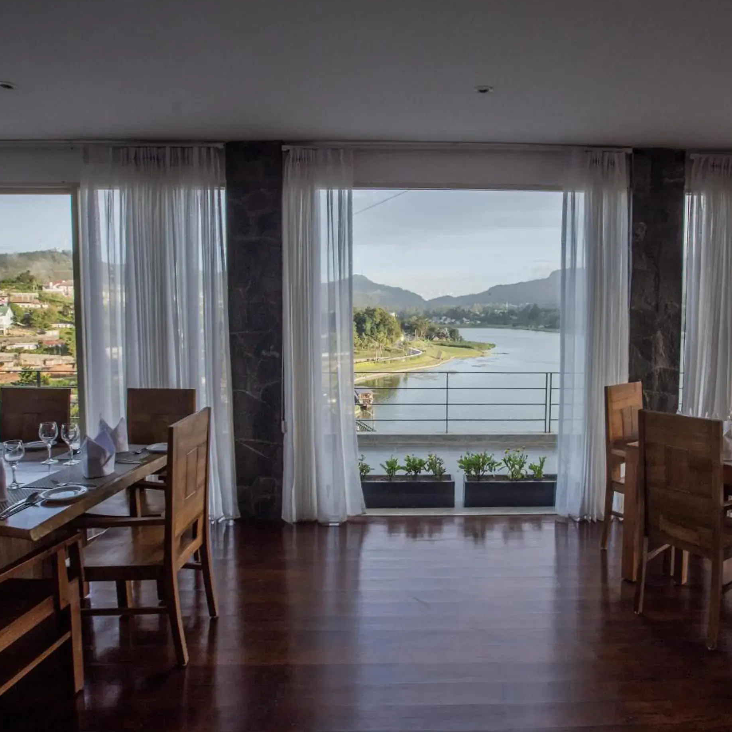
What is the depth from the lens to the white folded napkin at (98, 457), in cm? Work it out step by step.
Opposite edges: (99, 431), (99, 477)
Actual size across the view ≈ 19.1 cm
Size in pixels = 477 − 431 = 46 px
Focal length ≈ 560 px
Depth = focal length × actual size / size in pixels = 560 × 19.1 / 46 = 232.5 cm
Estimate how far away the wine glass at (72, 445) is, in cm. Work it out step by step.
Opposite edges: (70, 422), (72, 465)
Actual size across the view ≈ 21.5 cm
Size in pixels = √((72 − 70)² + (465 − 422)²) = 43 px
Depth = focal length × actual size / size in pixels = 560 × 21.5 / 43 = 280.0 cm
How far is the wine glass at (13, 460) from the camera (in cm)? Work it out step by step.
Opposite edges: (13, 439), (14, 489)
Actual size across the view ≈ 21.2 cm
Size in pixels = √((14 − 13)² + (489 − 439)²) = 50 px
Depth = focal length × actual size / size in pixels = 560 × 21.2 / 50 = 237.4 cm
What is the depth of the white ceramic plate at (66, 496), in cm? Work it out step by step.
Opposite edges: (39, 499), (88, 490)
Actual size across the view ≈ 18.5 cm
Size in pixels = √((88 − 39)² + (499 − 490)²) = 50 px
Depth = focal length × actual size / size in pixels = 560 × 18.5 / 50 = 207.2 cm
